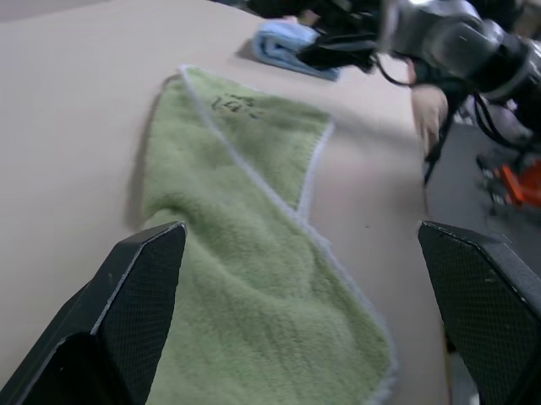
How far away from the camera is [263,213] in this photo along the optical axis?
263 mm

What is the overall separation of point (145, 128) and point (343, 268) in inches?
8.90

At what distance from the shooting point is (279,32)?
0.523 m

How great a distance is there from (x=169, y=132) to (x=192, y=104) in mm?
71

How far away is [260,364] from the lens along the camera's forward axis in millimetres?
174

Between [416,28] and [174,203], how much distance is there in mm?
290

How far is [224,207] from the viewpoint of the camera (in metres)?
0.254

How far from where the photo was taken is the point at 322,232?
0.859ft

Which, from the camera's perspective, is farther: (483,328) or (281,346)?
(281,346)

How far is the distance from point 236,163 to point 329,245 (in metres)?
0.112

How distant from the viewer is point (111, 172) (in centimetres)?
26.4

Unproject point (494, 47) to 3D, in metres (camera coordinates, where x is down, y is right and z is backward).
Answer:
(-0.151, 0.215, -0.315)

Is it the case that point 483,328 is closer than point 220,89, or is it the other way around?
point 483,328

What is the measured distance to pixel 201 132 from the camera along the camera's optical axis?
0.329 meters

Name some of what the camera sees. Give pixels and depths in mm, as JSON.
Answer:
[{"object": "towel", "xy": [253, 278], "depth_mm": 215}]

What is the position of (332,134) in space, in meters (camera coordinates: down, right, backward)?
(-0.082, 0.074, -0.394)

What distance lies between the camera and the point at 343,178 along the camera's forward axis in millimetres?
329
